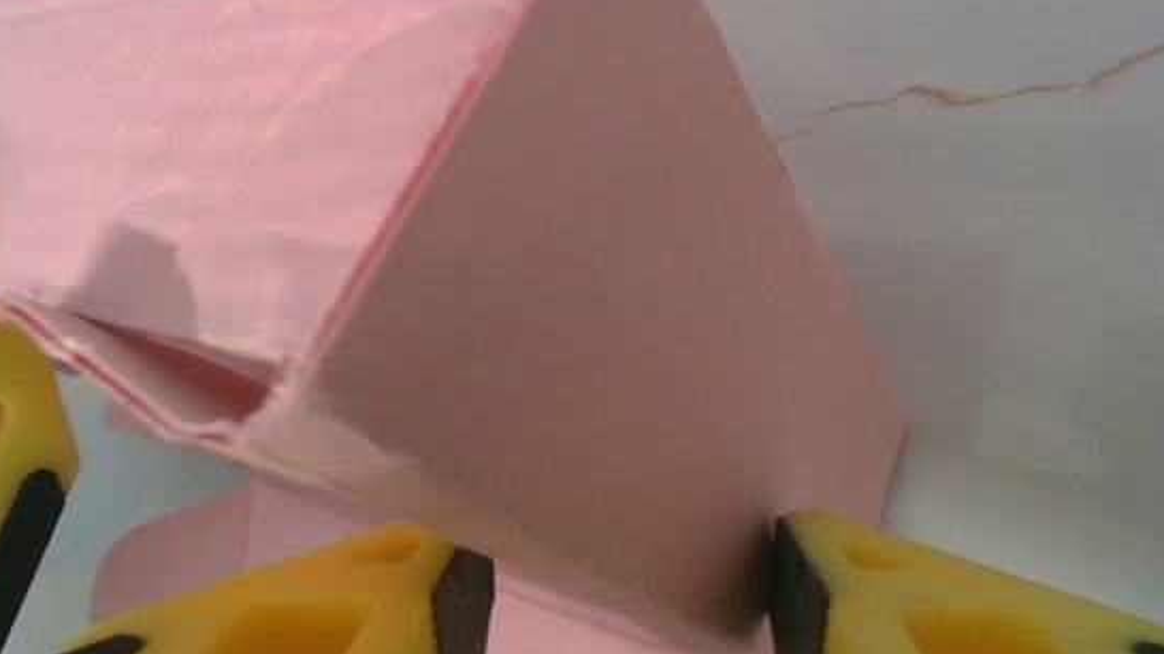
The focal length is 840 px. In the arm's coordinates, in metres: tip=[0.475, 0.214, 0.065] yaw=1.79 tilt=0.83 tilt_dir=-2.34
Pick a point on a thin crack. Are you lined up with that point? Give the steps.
Thin crack: at (926, 92)
Going straight down, the gripper lands at: (787, 512)
Gap right in the image ≈ 0.026 m
Gap up in the image ≈ 0.066 m
Image right, in the arm's axes = (cos(yaw), sin(yaw)) = (cos(1.79), sin(1.79)) = (-0.217, 0.976)
Image up, in the arm's axes = (-sin(yaw), cos(yaw)) = (-0.976, -0.217)
Move = gap right * image right + gap up * image up = 0.026 * (-0.217, 0.976) + 0.066 * (-0.976, -0.217) = (-0.070, 0.011) m
Target = tip + move = (0.475, 0.214) + (-0.070, 0.011) = (0.405, 0.225) m
Distance to move = sqrt((-0.070)^2 + 0.011^2) = 0.071 m
Lined up (within 0.02 m)? 0.071 >= 0.02, so no
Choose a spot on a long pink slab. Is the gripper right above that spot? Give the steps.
Long pink slab: at (395, 192)
Going straight down, the gripper lands at: (787, 512)
Gap right in the image ≈ 0.015 m (as if seen from straight overhead; perspective puts the point's pixel left of the landing spot)
Gap up in the image ≈ 0.027 m
Image right, in the arm's axes = (cos(yaw), sin(yaw)) = (cos(1.79), sin(1.79)) = (-0.217, 0.976)
Image up, in the arm's axes = (-sin(yaw), cos(yaw)) = (-0.976, -0.217)
Move = gap right * image right + gap up * image up = 0.015 * (-0.217, 0.976) + 0.027 * (-0.976, -0.217) = (-0.030, 0.009) m
Target = tip + move = (0.475, 0.214) + (-0.030, 0.009) = (0.445, 0.223) m
Distance to move = sqrt((-0.030)^2 + 0.009^2) = 0.031 m
Lined up (within 0.02 m)? 0.031 >= 0.02, so no
